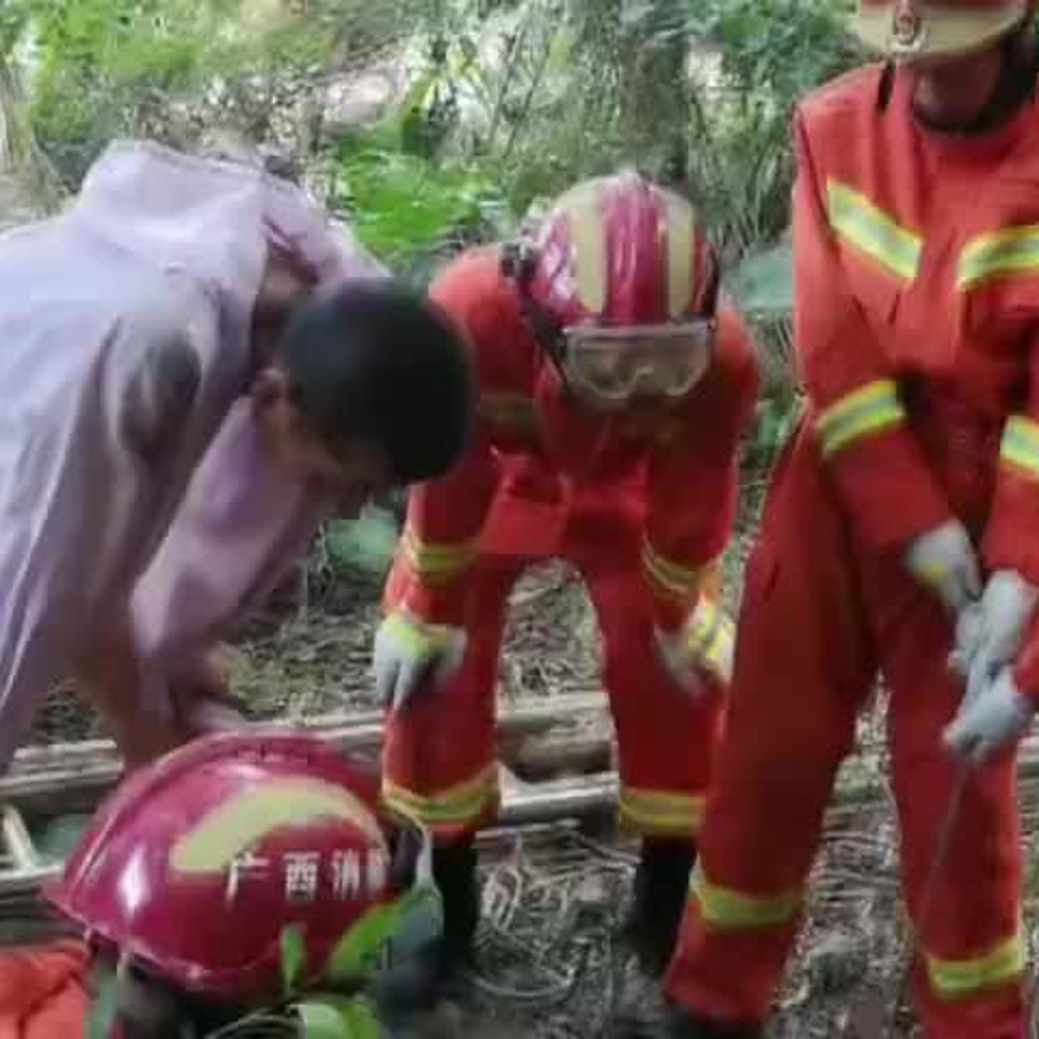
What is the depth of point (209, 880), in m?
2.162
